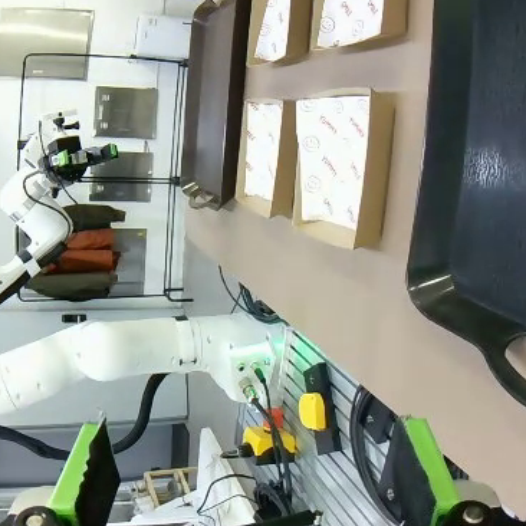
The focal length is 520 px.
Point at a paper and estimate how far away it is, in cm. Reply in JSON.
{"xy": [331, 122], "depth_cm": 50.1}
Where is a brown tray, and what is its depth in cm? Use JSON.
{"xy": [209, 94], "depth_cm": 94.8}
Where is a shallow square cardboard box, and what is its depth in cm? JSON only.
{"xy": [365, 234], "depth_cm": 46.3}
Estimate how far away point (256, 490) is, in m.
1.00
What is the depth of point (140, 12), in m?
3.96
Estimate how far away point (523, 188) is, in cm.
29.9
